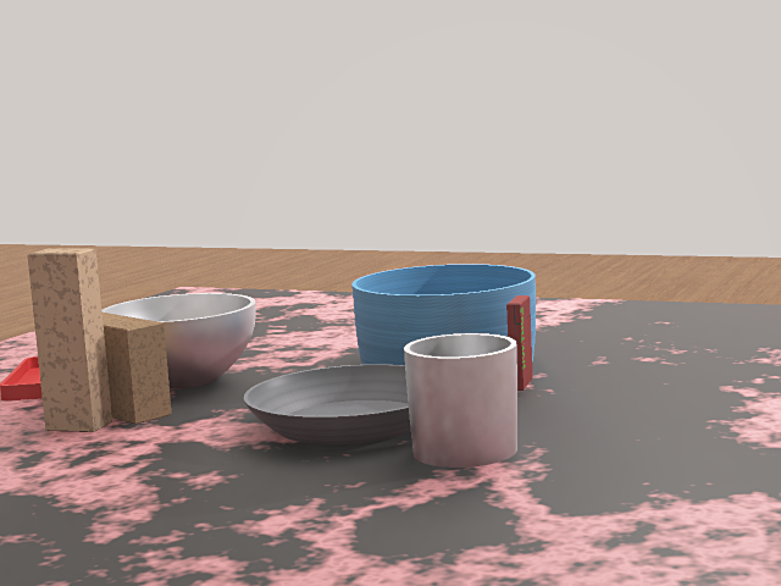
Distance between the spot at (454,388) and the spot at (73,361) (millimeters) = 251
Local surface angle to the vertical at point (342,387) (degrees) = 43
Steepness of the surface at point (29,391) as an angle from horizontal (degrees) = 89
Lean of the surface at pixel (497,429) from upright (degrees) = 3
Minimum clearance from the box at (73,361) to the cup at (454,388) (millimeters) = 205
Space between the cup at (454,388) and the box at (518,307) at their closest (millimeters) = 101
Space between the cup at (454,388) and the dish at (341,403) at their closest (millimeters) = 6
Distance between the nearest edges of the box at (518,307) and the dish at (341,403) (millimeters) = 51
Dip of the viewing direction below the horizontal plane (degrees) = 10
